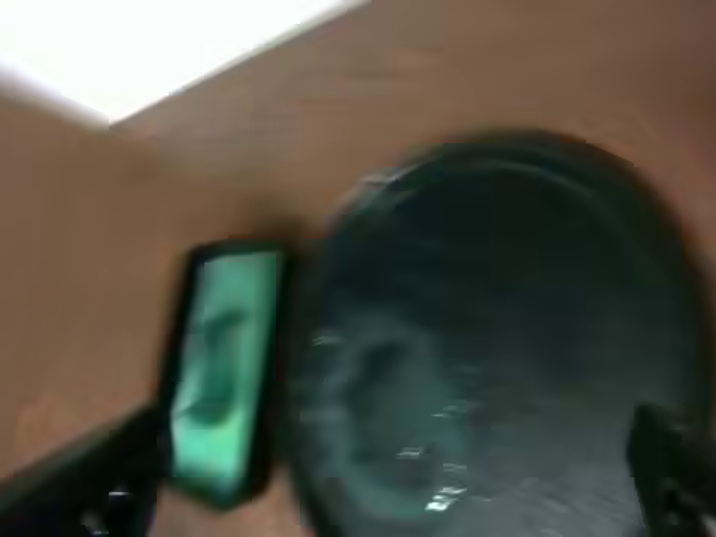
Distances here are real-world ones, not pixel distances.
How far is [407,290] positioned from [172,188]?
459 millimetres

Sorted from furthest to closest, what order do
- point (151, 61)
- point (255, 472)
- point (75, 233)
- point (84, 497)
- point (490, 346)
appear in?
point (75, 233) → point (151, 61) → point (255, 472) → point (490, 346) → point (84, 497)

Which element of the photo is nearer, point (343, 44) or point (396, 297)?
point (396, 297)

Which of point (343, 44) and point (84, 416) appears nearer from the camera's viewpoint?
point (343, 44)

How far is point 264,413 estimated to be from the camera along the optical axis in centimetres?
47.0

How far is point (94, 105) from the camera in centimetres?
84.2

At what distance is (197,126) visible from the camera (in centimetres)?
69.7

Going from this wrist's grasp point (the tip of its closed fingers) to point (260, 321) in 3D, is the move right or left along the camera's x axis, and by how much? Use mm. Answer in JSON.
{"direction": "left", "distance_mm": 104}

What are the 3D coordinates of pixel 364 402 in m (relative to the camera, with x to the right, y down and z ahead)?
(0.006, 0.110, 0.398)

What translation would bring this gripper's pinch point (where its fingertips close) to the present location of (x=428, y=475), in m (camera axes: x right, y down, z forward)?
(0.045, 0.115, 0.252)

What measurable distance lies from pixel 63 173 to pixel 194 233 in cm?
51.4

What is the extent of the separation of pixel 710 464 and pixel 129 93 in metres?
0.901

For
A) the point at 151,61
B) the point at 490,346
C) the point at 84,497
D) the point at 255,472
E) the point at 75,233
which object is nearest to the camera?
the point at 84,497

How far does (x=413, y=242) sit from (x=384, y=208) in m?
0.048

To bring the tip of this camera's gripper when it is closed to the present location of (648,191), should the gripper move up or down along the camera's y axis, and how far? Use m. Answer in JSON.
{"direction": "up", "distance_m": 0.082}

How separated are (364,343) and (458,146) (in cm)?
17.9

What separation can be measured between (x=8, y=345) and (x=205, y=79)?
562mm

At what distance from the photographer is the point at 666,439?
0.079m

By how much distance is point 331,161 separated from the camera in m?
0.492

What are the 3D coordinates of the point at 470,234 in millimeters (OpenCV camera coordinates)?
(85, -25, 360)

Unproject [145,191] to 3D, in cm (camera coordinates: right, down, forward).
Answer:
(-32.5, -11.8, 76.5)

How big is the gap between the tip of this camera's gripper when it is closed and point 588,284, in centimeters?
24.5

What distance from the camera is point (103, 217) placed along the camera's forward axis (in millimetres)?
857

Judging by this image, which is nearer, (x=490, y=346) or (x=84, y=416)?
(x=490, y=346)

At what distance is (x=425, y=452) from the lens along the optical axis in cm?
35.1

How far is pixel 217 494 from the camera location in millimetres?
498

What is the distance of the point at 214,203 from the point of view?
2.053ft
